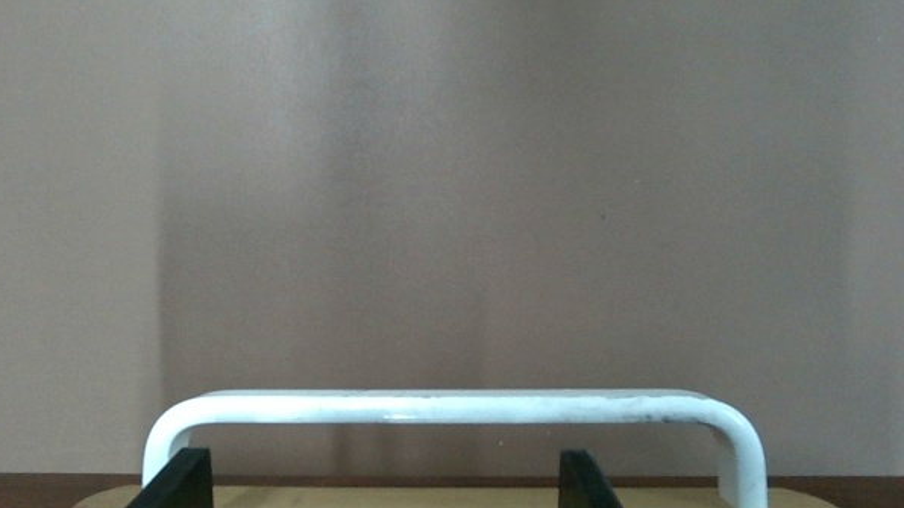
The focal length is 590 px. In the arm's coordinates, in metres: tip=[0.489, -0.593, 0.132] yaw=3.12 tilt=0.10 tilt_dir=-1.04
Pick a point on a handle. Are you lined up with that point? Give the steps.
Handle: pixel (449, 407)
Spot straight below the gripper: (387, 478)
Gap right in the image ≈ 0.018 m
Gap up in the image ≈ 0.022 m
Image right, in the arm's axes = (cos(yaw), sin(yaw)) = (cos(3.12), sin(3.12)) = (-1.000, 0.022)
Image up, in the arm's axes = (-sin(yaw), cos(yaw)) = (-0.022, -1.000)
Move = gap right * image right + gap up * image up = 0.018 * (-1.000, 0.022) + 0.022 * (-0.022, -1.000) = (-0.018, -0.022) m
New position = tip + move = (0.489, -0.593) + (-0.018, -0.022) = (0.471, -0.615) m
Length of the move = sqrt((-0.018)^2 + (-0.022)^2) = 0.028 m
Lined up (within 0.02 m)? 0.028 >= 0.02, so no
